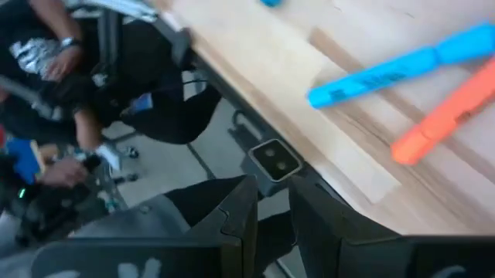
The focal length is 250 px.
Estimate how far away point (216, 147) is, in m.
1.971
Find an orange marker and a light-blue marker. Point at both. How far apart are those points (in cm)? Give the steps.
Orange marker: pixel (472, 97), depth ≈ 14.3 cm
Light-blue marker: pixel (469, 45), depth ≈ 13.7 cm
Difference across the image ≈ 2.8 cm
Depth difference = 14.3 - 13.7 = 0.6 cm
Straight-line distance = √(difference across the image² + depth difference²) = √(2.8² + 0.6²) = 2.9 cm
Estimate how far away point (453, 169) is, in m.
0.172
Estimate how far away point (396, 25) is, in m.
0.171
